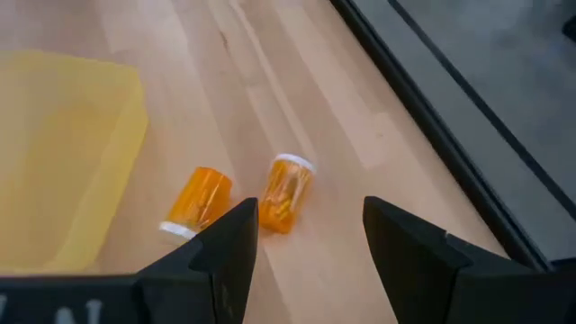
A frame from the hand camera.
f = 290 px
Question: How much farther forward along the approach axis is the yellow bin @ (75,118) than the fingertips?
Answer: approx. 8.3 in

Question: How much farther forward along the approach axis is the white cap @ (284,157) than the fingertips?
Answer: approx. 6.8 in

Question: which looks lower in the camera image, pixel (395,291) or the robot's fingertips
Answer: pixel (395,291)

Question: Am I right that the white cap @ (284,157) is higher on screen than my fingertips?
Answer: yes

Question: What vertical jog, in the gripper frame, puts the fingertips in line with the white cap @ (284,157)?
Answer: 1.6 in down

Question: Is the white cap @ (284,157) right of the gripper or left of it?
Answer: left

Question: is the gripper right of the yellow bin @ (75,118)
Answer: yes

